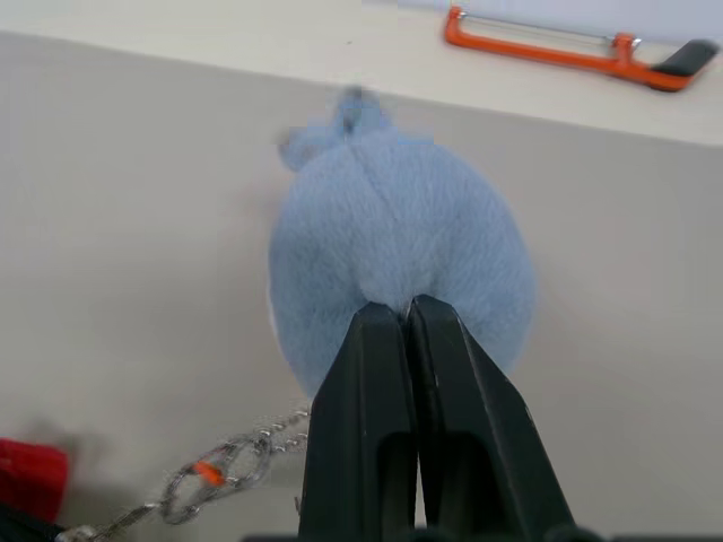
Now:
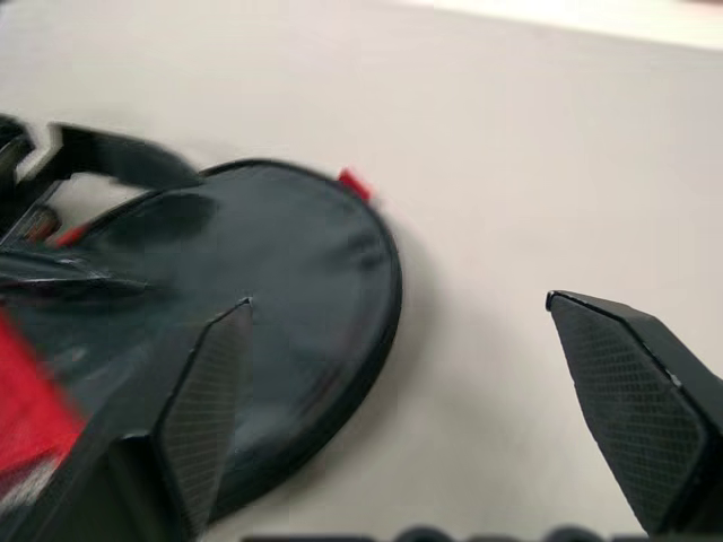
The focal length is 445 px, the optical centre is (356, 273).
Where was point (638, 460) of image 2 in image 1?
on the gripper
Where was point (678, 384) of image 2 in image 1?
on the gripper
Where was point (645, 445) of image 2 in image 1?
on the gripper
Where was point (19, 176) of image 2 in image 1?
out of view
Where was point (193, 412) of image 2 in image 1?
on the gripper
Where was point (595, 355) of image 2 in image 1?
on the gripper
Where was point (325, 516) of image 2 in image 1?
out of view
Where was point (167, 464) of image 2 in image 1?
on the gripper
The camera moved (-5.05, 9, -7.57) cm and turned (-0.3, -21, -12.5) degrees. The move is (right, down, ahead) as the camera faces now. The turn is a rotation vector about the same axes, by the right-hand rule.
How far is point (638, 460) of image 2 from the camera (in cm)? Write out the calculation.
Same point in image 1: it moves with the camera, so can't triangulate
Depth by eye ≈ 7.2 cm
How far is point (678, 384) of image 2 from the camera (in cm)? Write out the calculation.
Same point in image 1: it moves with the camera, so can't triangulate
Depth by eye ≈ 6.4 cm
